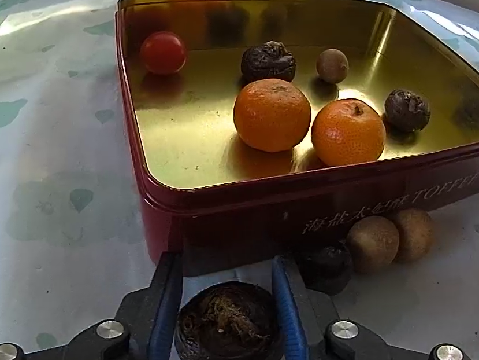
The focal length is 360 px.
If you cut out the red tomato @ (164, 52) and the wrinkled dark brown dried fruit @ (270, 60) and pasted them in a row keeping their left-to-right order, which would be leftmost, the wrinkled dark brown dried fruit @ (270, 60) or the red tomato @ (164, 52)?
the red tomato
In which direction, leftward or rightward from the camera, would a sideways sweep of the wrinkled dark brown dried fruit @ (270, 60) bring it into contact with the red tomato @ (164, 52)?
leftward
